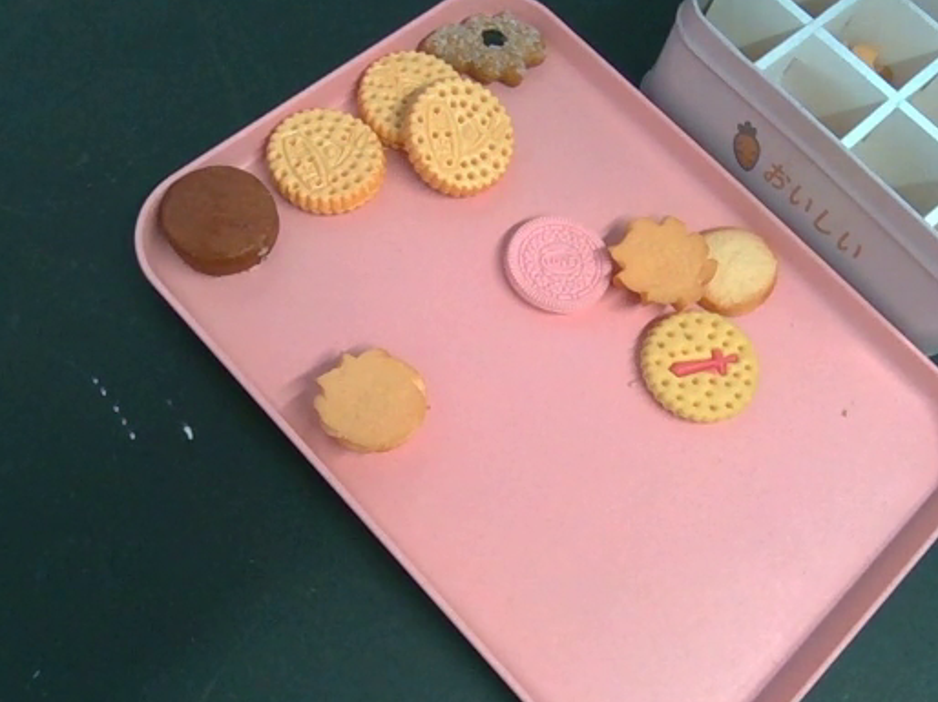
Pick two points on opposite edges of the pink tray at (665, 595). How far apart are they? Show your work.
Actual size ≈ 30.7 cm
Opposite edges: (325, 79), (838, 655)
Apparent size = √((838 - 325)² + (655 - 79)²) = 771 px
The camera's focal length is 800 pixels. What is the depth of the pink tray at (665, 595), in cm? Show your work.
Depth = focal length · actual size / apparent size = 800 · 30.7 / 771 = 31.9 cm
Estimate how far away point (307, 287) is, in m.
0.32
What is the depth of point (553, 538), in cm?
29.8
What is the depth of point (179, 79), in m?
0.35
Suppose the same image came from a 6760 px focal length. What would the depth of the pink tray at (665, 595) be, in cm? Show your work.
Depth = focal length · actual size / apparent size = 6760 · 30.7 / 771 = 269.2 cm
